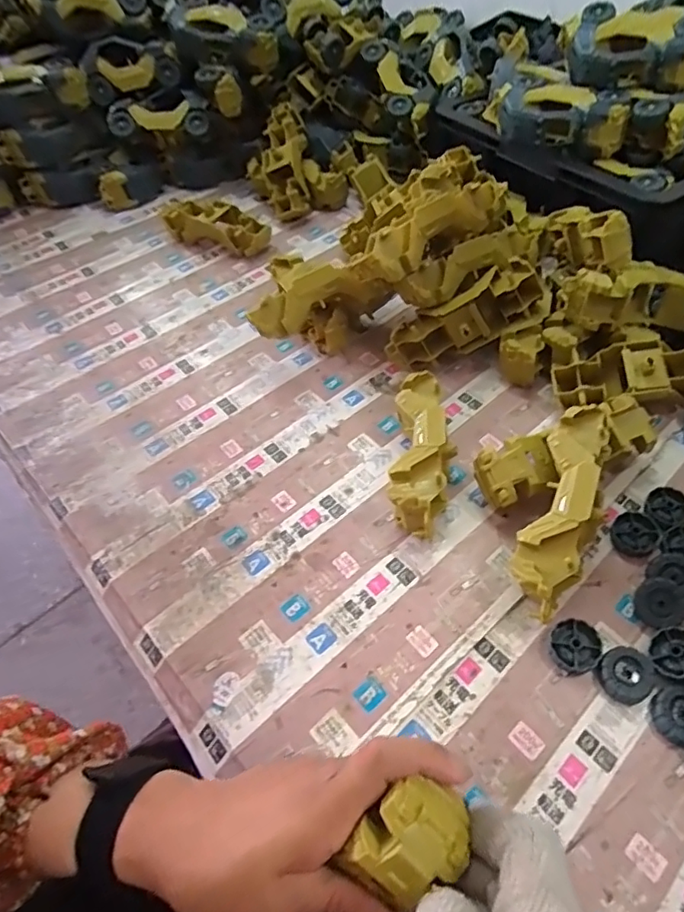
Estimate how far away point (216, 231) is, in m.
0.77
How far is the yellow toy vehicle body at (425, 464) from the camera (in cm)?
50.8
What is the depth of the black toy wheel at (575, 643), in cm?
41.4
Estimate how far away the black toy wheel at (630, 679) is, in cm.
40.3
